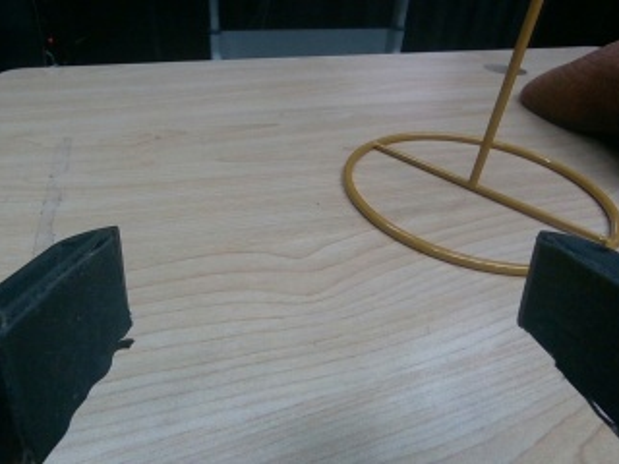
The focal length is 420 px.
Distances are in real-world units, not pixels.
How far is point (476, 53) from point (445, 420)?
1.831 ft

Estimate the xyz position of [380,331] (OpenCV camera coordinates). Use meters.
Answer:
(0.028, 0.040, 0.170)

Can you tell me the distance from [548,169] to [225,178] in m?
0.223

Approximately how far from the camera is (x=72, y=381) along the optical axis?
69 mm

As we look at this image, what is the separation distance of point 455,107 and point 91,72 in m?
0.366

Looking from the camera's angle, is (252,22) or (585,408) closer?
(585,408)

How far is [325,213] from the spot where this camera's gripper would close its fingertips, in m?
0.125

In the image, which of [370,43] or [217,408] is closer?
[217,408]

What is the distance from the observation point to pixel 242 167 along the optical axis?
0.909 feet

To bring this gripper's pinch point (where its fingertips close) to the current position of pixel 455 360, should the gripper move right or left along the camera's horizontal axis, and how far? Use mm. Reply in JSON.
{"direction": "right", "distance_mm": 52}

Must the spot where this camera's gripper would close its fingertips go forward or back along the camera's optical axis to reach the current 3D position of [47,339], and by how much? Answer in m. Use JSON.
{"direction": "back", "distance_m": 0.051}

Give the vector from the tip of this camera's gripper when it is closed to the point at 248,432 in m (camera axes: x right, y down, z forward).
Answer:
(-0.022, 0.056, 0.018)

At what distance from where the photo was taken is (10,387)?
0.055 meters

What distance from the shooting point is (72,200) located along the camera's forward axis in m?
0.231

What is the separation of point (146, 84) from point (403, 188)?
28.4 centimetres

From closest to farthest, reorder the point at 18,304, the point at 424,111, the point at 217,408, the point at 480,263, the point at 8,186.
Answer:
1. the point at 18,304
2. the point at 217,408
3. the point at 480,263
4. the point at 8,186
5. the point at 424,111

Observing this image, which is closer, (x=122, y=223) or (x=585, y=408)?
(x=585, y=408)

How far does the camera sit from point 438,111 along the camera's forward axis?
38.6 centimetres

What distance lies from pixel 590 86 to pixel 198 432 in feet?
1.198

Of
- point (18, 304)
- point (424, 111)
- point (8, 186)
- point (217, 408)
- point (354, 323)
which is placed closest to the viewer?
point (18, 304)

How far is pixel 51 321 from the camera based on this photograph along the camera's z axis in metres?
0.063

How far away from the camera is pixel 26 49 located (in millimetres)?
1173

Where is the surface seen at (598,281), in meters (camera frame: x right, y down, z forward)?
(0.050, 0.008, 0.075)

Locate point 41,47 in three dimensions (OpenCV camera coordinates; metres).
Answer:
(-0.803, -0.554, 1.204)

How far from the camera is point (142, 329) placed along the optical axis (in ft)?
0.529

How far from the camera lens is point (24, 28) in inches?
45.19
